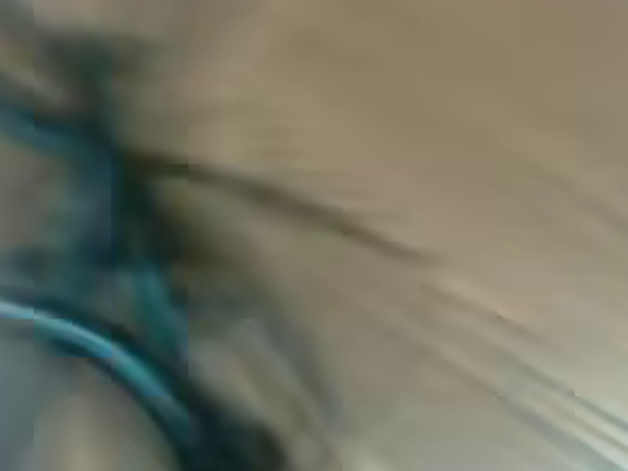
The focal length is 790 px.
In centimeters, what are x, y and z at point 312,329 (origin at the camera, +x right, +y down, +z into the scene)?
(0.0, 6.3, 51.4)

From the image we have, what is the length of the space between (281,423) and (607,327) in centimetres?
20.6

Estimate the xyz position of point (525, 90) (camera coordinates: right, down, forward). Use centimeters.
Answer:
(14.7, -10.0, 54.6)

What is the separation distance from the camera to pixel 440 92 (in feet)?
1.872

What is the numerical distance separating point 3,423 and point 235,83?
1.044 feet

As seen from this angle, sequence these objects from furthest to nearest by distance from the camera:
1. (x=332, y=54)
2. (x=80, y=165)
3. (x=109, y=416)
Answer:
(x=80, y=165), (x=332, y=54), (x=109, y=416)

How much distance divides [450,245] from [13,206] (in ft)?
1.263

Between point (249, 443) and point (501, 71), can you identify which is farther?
point (501, 71)

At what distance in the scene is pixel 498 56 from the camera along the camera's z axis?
56.7 centimetres

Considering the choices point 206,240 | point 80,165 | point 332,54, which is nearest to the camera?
point 206,240

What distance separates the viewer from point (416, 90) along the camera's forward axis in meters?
0.580

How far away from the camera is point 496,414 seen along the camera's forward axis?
0.443 meters

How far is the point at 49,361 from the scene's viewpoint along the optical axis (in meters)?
0.581

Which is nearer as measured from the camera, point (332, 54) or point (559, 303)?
point (559, 303)

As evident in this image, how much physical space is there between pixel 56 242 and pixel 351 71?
27.1cm

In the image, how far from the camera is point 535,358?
450 millimetres

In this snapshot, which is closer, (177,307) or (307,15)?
(177,307)

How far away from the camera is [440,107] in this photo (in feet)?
1.852

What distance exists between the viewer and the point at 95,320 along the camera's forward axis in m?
0.583

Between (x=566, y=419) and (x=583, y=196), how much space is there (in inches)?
5.67

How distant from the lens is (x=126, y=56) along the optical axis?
2.351 feet

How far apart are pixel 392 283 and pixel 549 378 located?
0.118 meters

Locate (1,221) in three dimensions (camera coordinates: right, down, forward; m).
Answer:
(-0.264, -0.011, 0.674)
